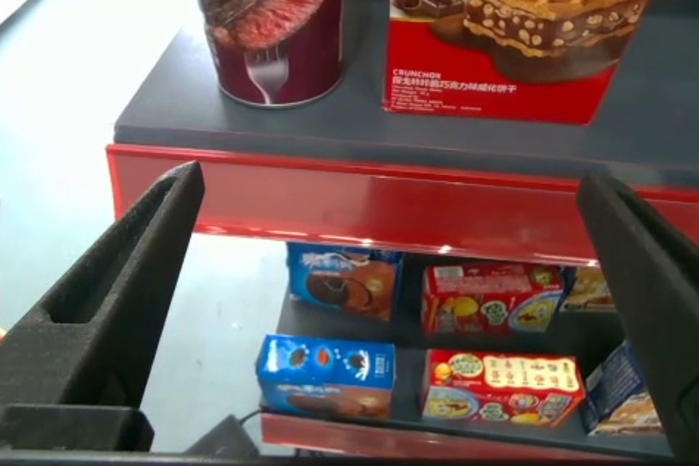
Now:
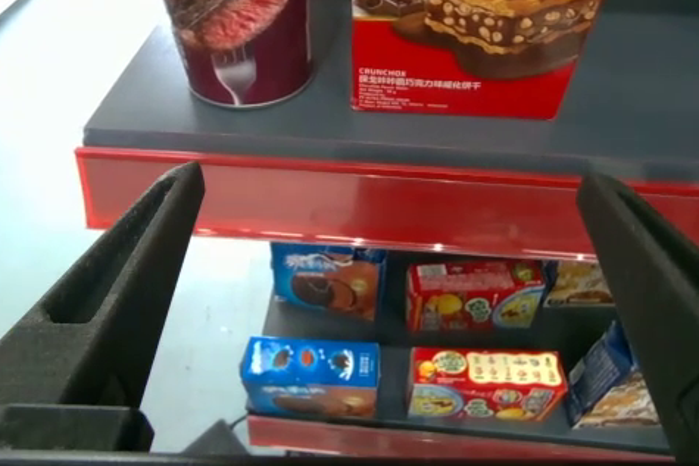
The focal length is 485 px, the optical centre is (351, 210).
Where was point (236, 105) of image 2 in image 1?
[266, 104]
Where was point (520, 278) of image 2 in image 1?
[537, 282]
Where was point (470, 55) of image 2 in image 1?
[507, 57]
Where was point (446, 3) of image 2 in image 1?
[487, 5]
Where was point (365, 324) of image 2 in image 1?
[380, 324]
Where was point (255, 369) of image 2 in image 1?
[270, 367]
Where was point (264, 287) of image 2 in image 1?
[277, 285]
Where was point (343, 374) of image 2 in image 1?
[359, 374]
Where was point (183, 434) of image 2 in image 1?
[192, 429]
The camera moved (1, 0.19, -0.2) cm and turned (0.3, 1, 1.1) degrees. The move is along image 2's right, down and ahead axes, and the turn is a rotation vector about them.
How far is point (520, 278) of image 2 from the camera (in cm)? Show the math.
Same point in image 1: (537, 282)
Lens distortion: small
With the camera's turn undone = (537, 282) rotated by (-0.3, -1, -1.1) degrees = (529, 281)
Disparity in x = 529 - 520 = 9 px, too small to triangulate
Depth by eye ≈ 53.9 cm
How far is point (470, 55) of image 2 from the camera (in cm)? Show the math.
Same point in image 1: (507, 57)
Lens distortion: small
With the camera's turn undone = (507, 57) rotated by (-0.3, -1, -1.1) degrees = (495, 58)
Disparity in x = 495 - 470 = 25 px
Pixels from centre = 495 - 351 = 144 px
Depth = (focal length · move right - pixels from centre · move ahead) / disparity = (485 · 1 - 144 · (-0.2)) / 25 = (485 - (-28.8)) / 25 = 513.8 / 25 = 20.6 cm
